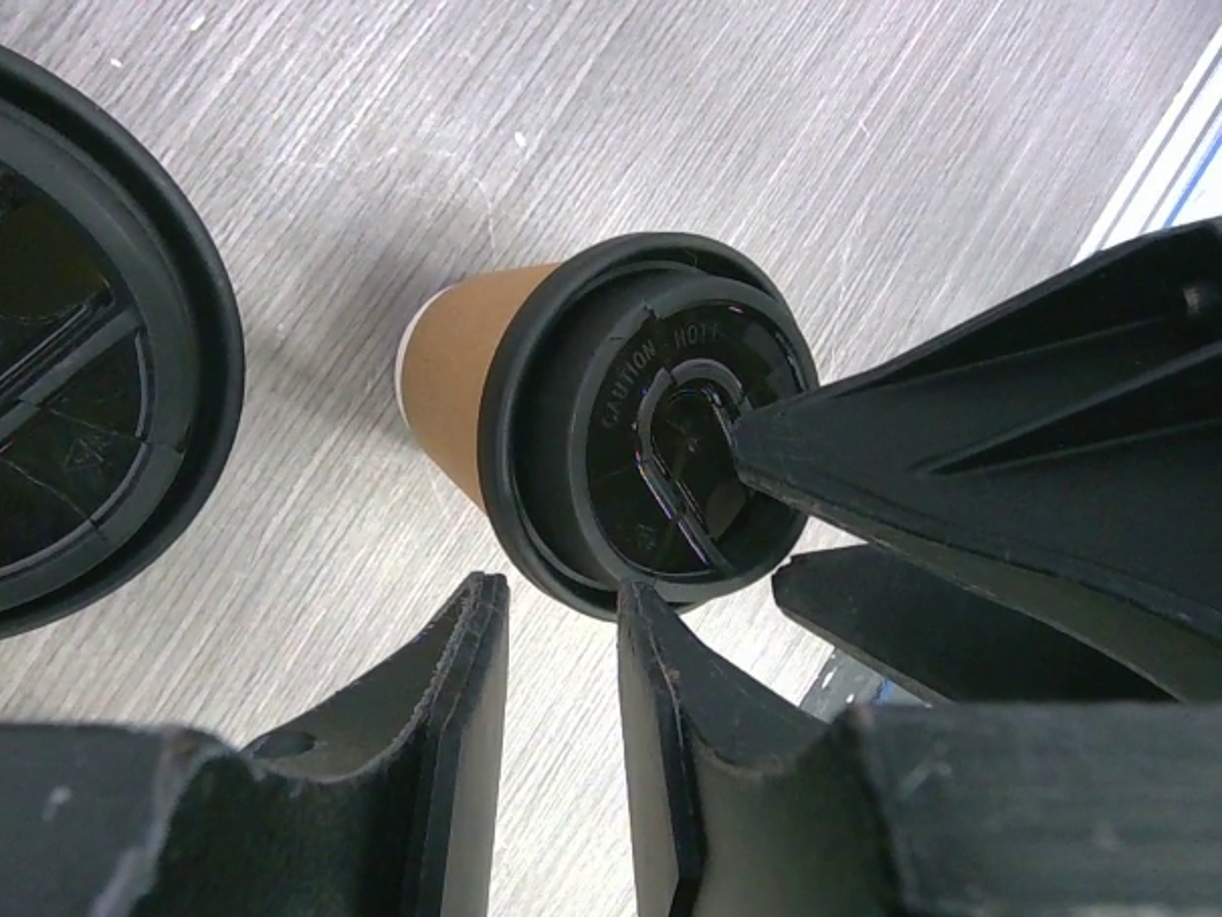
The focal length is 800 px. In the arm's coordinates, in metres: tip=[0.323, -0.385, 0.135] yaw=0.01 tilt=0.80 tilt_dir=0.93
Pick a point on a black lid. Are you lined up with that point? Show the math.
Black lid: pixel (87, 342)
Going straight down, the gripper lands at: (508, 554)
Gap right in the picture ≈ -0.071 m
Gap up in the picture ≈ 0.048 m
Picture right, in the arm's axes = (cos(yaw), sin(yaw)) = (cos(0.01), sin(0.01)) = (1.000, 0.010)
Picture up, in the arm's axes = (-sin(yaw), cos(yaw)) = (-0.010, 1.000)
Move = gap right × picture right + gap up × picture up = -0.071 × (1.000, 0.010) + 0.048 × (-0.010, 1.000) = (-0.071, 0.047) m
Goal = tip + move = (0.323, -0.385) + (-0.071, 0.047) = (0.252, -0.338) m
Length of the move = √((-0.071)² + 0.047²) = 0.085 m
Lined up (within 0.02 m)? 0.085 ≥ 0.02, so no
